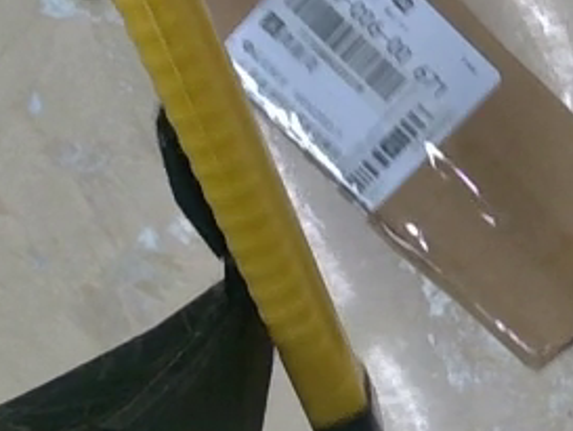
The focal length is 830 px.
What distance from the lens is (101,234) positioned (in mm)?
386

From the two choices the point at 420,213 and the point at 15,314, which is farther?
the point at 15,314

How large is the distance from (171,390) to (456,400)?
28.8cm

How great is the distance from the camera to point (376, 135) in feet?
0.910

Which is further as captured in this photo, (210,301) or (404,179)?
(404,179)

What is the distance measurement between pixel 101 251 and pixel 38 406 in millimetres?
302

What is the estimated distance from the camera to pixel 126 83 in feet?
1.215

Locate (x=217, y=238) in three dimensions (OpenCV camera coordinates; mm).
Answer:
(-10, 3, 125)

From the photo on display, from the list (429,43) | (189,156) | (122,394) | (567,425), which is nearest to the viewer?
(122,394)

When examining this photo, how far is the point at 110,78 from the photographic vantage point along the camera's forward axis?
0.372m

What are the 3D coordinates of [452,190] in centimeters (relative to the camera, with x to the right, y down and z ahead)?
(5.6, -0.8, 27.5)

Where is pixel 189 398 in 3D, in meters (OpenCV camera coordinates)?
(-0.011, 0.021, 0.100)

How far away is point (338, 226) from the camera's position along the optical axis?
0.359 meters

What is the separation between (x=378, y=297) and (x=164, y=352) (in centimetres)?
26.1

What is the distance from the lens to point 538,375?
350 mm

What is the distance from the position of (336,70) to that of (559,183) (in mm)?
84

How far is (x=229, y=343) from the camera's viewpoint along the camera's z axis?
0.117 meters

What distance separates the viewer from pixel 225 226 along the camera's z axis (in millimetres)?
117

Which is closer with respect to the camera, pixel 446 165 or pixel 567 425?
pixel 446 165

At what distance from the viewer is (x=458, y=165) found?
273 millimetres

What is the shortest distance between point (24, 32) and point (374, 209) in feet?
0.614

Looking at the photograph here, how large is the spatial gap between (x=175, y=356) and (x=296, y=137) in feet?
0.611

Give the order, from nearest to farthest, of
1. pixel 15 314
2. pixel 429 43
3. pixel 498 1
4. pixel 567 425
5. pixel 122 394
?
1. pixel 122 394
2. pixel 429 43
3. pixel 498 1
4. pixel 567 425
5. pixel 15 314
